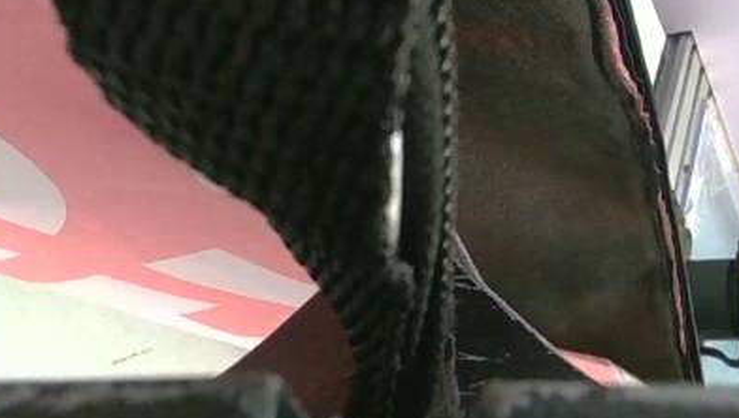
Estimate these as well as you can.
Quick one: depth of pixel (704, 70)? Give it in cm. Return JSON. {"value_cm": 82.6}
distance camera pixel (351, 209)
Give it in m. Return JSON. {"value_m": 0.074}
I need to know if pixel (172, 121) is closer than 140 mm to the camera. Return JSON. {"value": true}
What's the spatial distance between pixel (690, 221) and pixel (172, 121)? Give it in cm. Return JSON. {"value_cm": 74.6}
